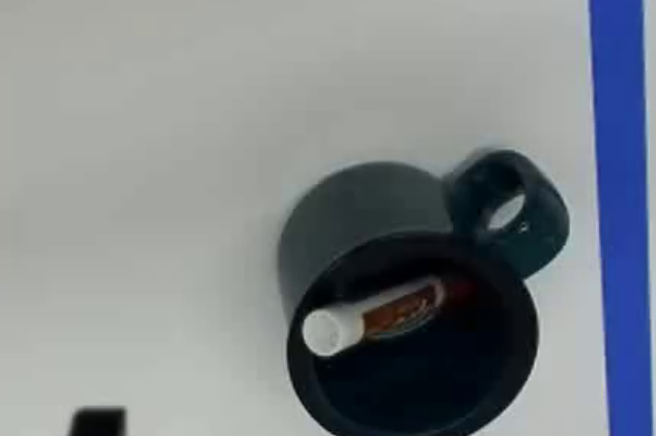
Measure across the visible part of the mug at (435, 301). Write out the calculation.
Physical span ≈ 10.0 cm
Edge pixels: (288, 317), (528, 292)
Span in the image = √((528 − 288)² + (317 − 292)²) = 241 px
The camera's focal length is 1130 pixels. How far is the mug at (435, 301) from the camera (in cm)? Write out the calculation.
Depth = focal length × physical span / span in the image = 1130 × 10.0 / 241 = 46.9 cm
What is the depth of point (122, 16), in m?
0.485
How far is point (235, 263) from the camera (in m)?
0.547
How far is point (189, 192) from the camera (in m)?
0.528
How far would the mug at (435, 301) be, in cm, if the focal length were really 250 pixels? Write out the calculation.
Depth = focal length × physical span / span in the image = 250 × 10.0 / 241 = 10.4 cm
